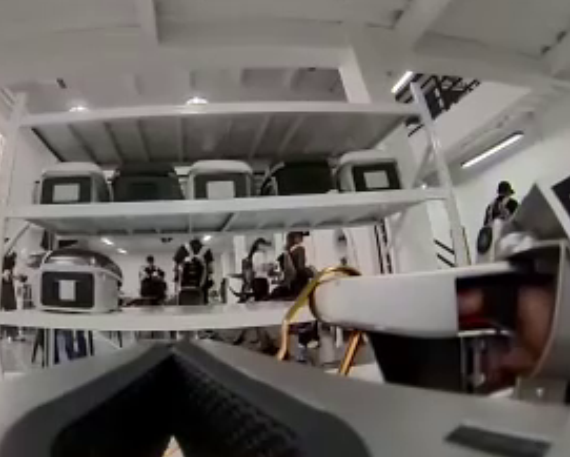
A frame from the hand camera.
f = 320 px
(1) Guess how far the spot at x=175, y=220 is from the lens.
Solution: 1313 millimeters
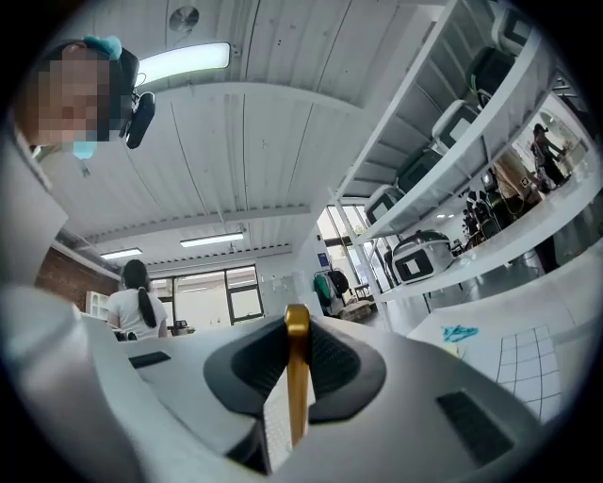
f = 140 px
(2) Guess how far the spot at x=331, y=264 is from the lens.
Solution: 4106 millimeters
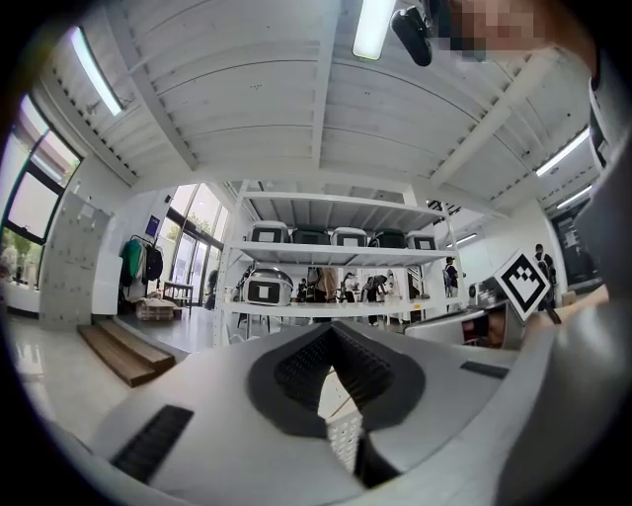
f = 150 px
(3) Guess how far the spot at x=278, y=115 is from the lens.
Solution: 1216 millimeters
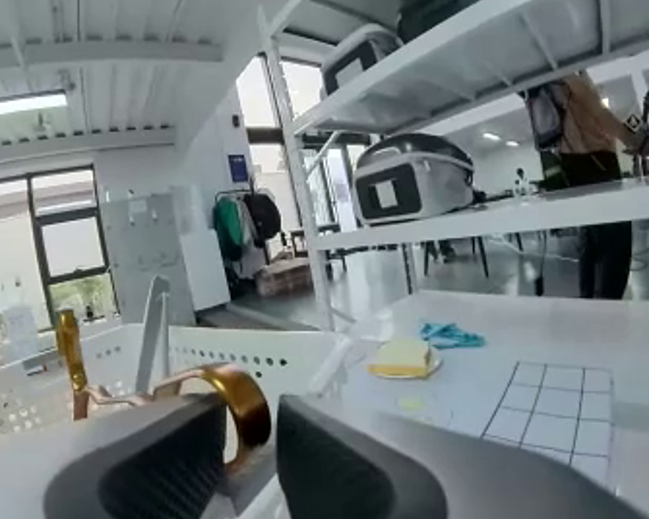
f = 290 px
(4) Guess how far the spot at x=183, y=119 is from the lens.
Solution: 3046 millimeters
